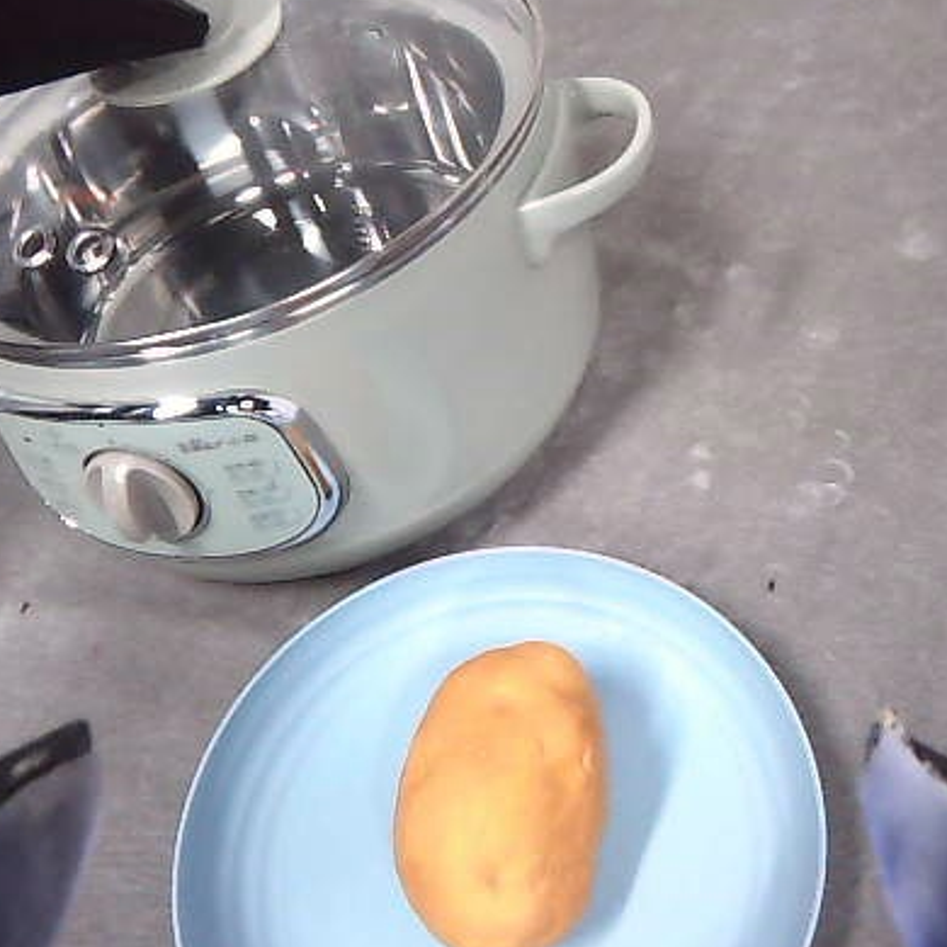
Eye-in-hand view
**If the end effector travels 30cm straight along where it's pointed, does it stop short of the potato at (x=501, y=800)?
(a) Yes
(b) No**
b

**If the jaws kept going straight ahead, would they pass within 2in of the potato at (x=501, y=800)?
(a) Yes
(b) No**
b

